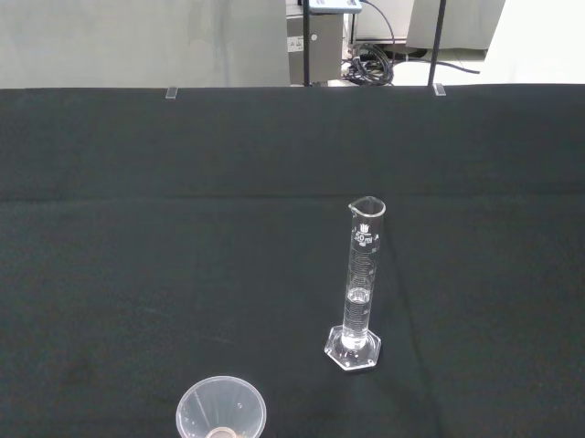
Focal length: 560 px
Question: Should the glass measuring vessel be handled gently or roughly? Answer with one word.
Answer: Gently

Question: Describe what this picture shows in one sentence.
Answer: A clear graduated cylinder with some liquid in it stands on a dark cloth, with a translucent funnel-like object near the bottom edge and cables and equipment in the background.

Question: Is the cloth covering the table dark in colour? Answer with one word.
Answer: Yes

Question: How far off is the spot at (393, 98) from the cylinder @ (358, 287) in inches? Leave out the unit.
Answer: 23.3

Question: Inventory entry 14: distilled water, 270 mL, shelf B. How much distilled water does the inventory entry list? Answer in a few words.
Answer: 270 mL

Question: Is the spot at (267, 118) or is the cylinder @ (358, 287) the farther one from the camera?
Answer: spot at (267, 118)

